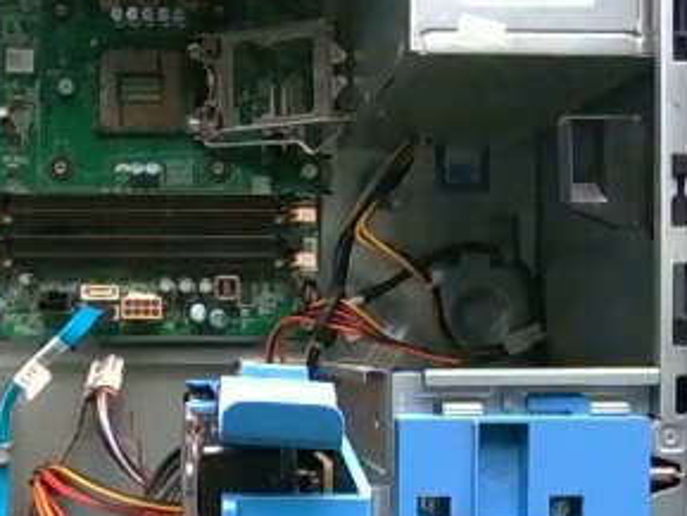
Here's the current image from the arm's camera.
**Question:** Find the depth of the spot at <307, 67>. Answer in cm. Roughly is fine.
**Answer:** about 45cm

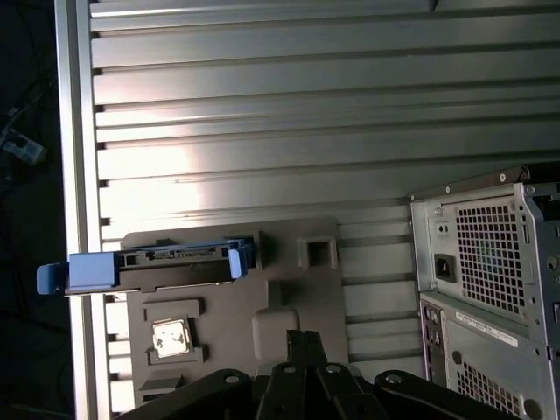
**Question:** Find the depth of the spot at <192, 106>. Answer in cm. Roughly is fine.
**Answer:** about 36cm

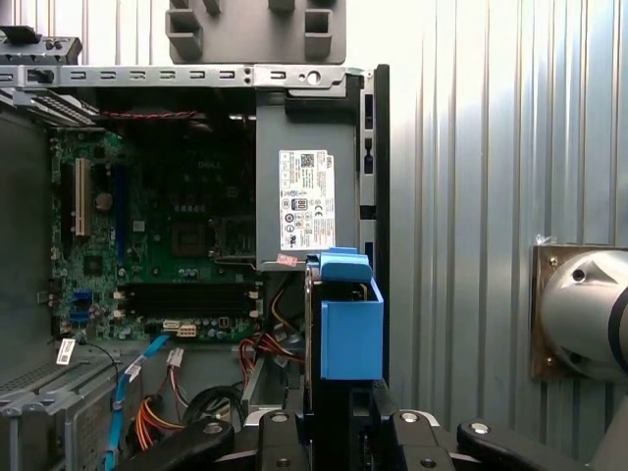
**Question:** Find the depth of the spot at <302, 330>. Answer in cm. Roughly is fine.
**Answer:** about 45cm

